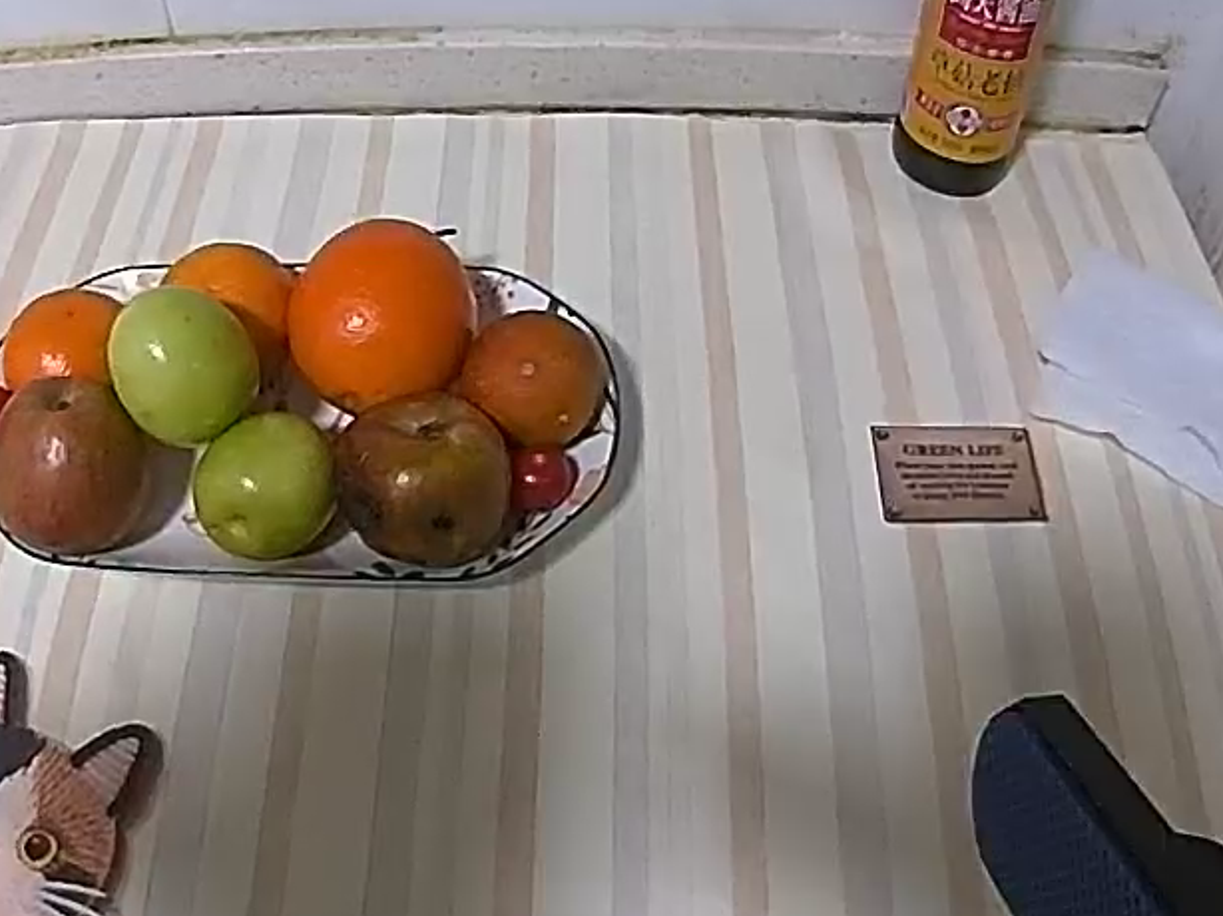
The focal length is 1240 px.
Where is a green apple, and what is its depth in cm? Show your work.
Position in the image: (178, 355)
Edge pixels: (146, 292), (217, 435)
Size in the image = √((217 - 146)² + (435 - 292)²) = 160 px
Real size ≈ 6.1 cm
Distance = focal length × real size / size in the image = 1240 × 6.1 / 160 = 47.3 cm
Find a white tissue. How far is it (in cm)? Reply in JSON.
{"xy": [1152, 363], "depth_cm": 50.4}
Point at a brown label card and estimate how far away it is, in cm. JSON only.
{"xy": [941, 472], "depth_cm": 50.2}
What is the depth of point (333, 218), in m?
0.61
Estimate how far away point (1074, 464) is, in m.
0.50
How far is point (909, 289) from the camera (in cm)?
56.6
